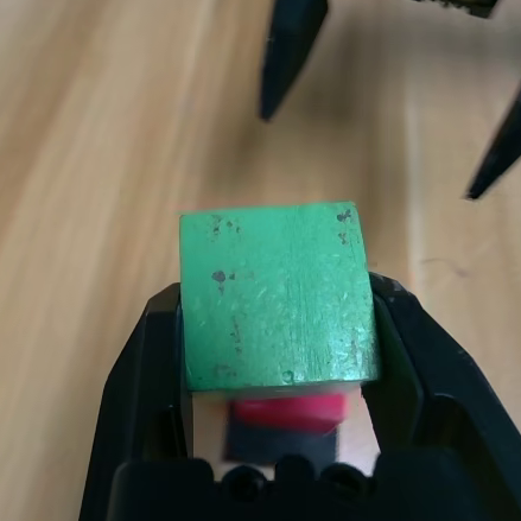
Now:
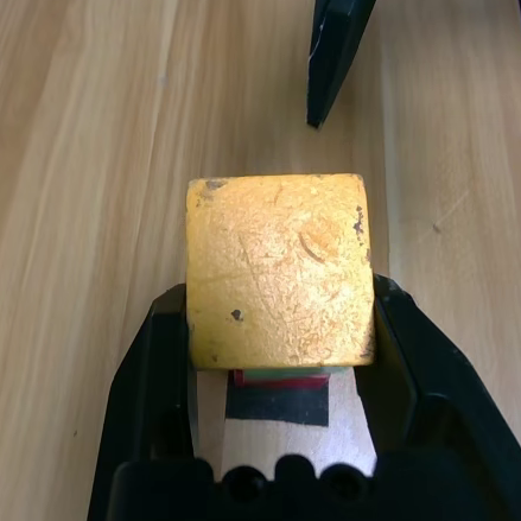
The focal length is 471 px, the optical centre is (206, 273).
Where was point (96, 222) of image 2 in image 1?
[101, 238]
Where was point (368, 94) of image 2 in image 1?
[392, 132]
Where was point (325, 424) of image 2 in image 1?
hidden
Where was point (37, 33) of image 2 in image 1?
[63, 52]
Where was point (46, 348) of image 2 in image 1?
[33, 365]
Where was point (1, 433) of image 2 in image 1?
out of view
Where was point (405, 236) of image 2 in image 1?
[427, 277]
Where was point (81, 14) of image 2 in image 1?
[108, 38]
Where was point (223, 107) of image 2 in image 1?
[243, 134]
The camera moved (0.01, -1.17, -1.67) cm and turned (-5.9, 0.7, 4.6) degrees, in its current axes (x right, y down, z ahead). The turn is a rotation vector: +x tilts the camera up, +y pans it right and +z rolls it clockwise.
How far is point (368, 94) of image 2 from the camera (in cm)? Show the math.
Match in image 1: (392, 132)
Lens distortion: small
Without the rotation = (392, 132) rotated by (5.9, -0.7, -4.6) degrees = (378, 63)
Disparity in y = 63 − 94 = -31 px
Pixels from centre = 63 − 273 = -210 px
Depth = (focal length × move down − pixels from centre × move ahead) / disparity = (471 × (-1.17) − (-210) × (-1.67)) / (-31) = (-551.07 − 350.7) / (-31) = -901.77 / (-31) = 29.1 cm
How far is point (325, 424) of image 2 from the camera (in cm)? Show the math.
Match in image 1: hidden, so can't triangulate
Estimated depth ≈ 22.3 cm
